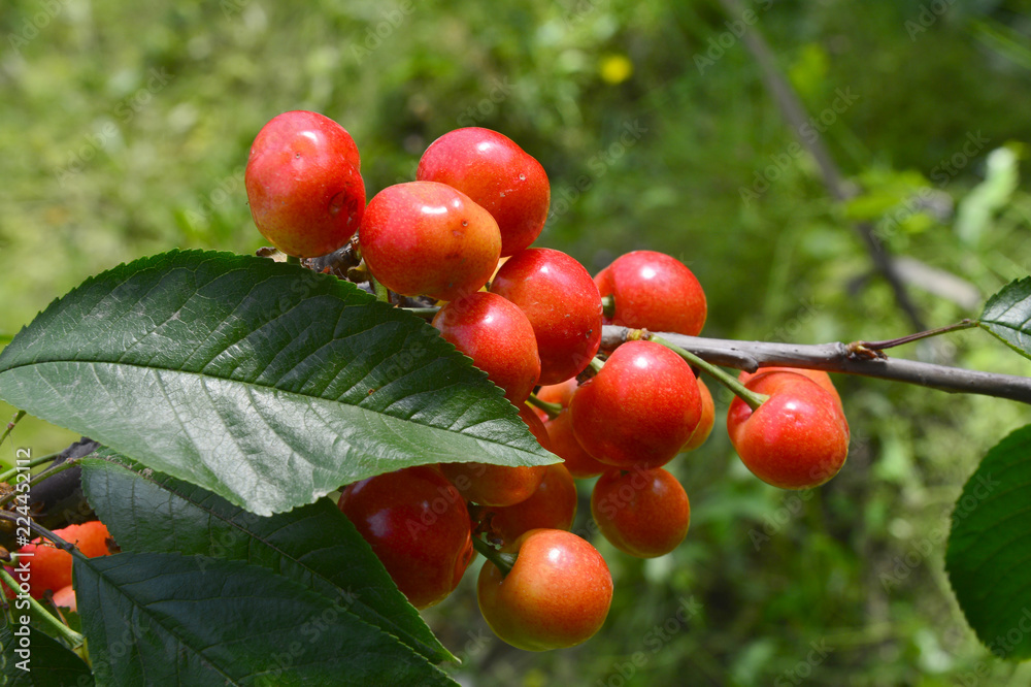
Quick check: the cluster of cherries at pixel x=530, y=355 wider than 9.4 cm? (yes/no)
No
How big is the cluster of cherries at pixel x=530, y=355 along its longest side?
9.7 cm
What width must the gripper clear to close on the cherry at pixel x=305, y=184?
1.8 cm
